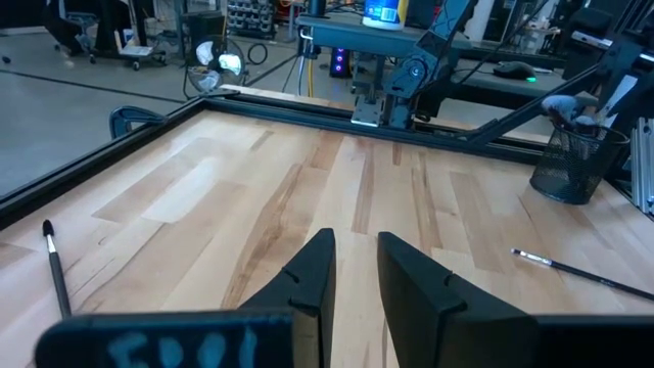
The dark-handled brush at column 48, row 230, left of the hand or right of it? left
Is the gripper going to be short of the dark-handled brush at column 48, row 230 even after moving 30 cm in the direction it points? nope
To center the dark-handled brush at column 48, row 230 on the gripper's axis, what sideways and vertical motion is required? left 27.5 cm, down 8.8 cm
